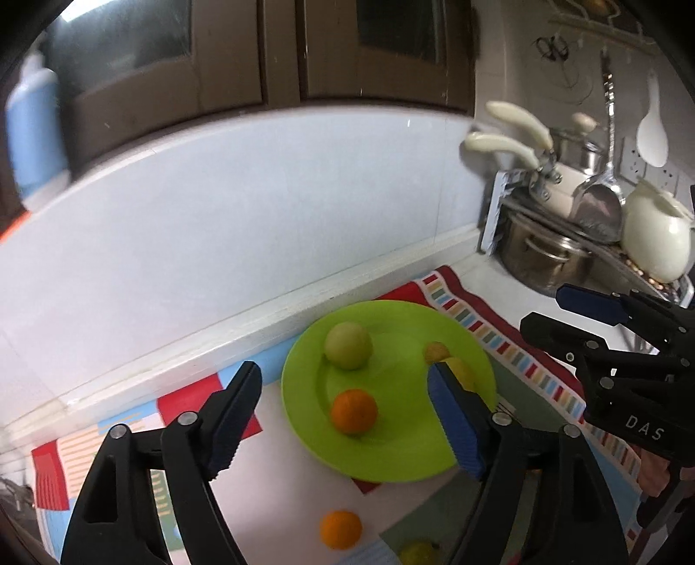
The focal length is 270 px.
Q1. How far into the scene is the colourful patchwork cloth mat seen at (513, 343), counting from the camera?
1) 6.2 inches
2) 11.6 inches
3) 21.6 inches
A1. 2

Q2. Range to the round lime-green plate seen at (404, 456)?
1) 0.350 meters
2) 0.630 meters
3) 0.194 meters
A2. 3

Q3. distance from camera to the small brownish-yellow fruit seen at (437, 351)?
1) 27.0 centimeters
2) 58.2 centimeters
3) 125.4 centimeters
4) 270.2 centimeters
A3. 1

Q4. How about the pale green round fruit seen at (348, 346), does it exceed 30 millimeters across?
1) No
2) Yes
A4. 2

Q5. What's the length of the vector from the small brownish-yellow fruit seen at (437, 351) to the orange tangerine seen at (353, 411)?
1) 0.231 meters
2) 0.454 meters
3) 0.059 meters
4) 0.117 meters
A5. 4

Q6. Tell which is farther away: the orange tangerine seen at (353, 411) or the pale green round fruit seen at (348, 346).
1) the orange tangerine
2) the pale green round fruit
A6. 2

